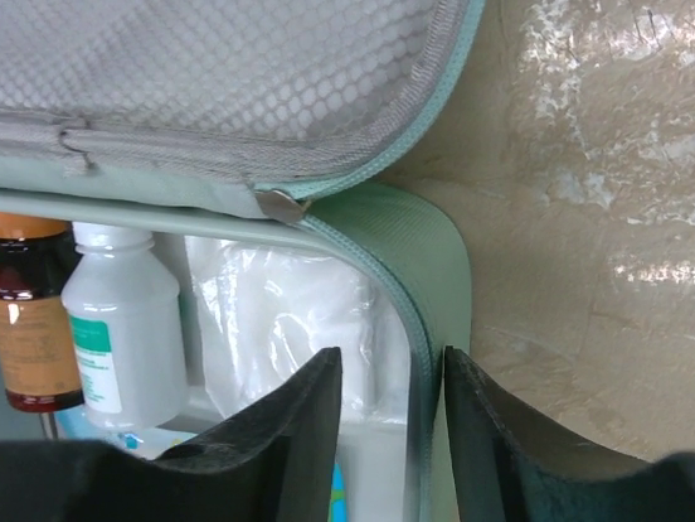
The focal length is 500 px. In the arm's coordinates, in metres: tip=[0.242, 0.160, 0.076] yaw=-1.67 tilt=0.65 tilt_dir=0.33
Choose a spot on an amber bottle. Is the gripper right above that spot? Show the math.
Amber bottle: at (32, 264)
Where the gripper would land: (442, 299)
Gap right in the picture ≈ -0.173 m
Gap up in the picture ≈ 0.014 m
Picture right, in the arm's axes = (cos(yaw), sin(yaw)) = (cos(-1.67), sin(-1.67)) = (-0.099, -0.995)
Picture up, in the arm's axes = (-sin(yaw), cos(yaw)) = (0.995, -0.099)
Move = gap right × picture right + gap up × picture up = -0.173 × (-0.099, -0.995) + 0.014 × (0.995, -0.099) = (0.031, 0.171) m
New position = tip + move = (0.242, 0.160) + (0.031, 0.171) = (0.273, 0.331) m
Length of the move = √(0.031² + 0.171²) = 0.174 m
Lined up (within 0.02 m)? 0.174 ≥ 0.02, so no
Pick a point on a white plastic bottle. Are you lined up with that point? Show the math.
White plastic bottle: at (118, 295)
Where the gripper would land: (442, 299)
Gap right in the picture ≈ -0.125 m
Gap up in the picture ≈ 0.005 m
Picture right, in the arm's axes = (cos(yaw), sin(yaw)) = (cos(-1.67), sin(-1.67)) = (-0.099, -0.995)
Picture up, in the arm's axes = (-sin(yaw), cos(yaw)) = (0.995, -0.099)
Move = gap right × picture right + gap up × picture up = -0.125 × (-0.099, -0.995) + 0.005 × (0.995, -0.099) = (0.017, 0.124) m
New position = tip + move = (0.242, 0.160) + (0.017, 0.124) = (0.259, 0.284) m
Length of the move = √(0.017² + 0.124²) = 0.125 m
Lined up (within 0.02 m)? 0.125 ≥ 0.02, so no
